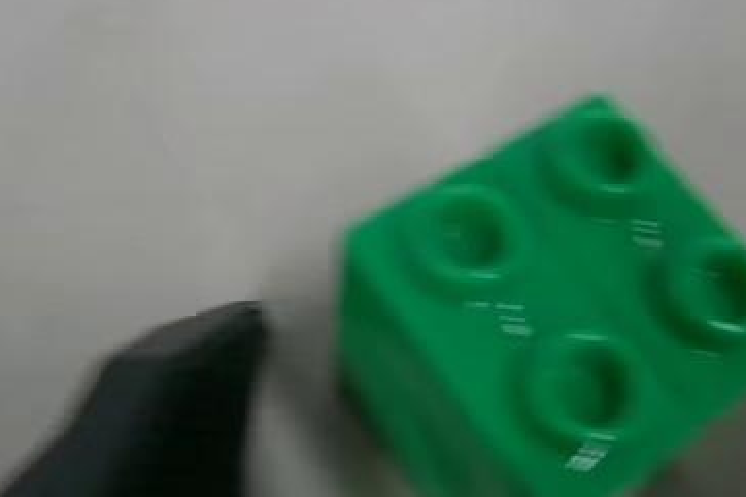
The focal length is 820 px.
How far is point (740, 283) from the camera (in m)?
0.082
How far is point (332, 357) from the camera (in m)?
0.103
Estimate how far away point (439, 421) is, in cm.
8.1
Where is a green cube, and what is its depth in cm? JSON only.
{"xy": [553, 314], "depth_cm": 7.9}
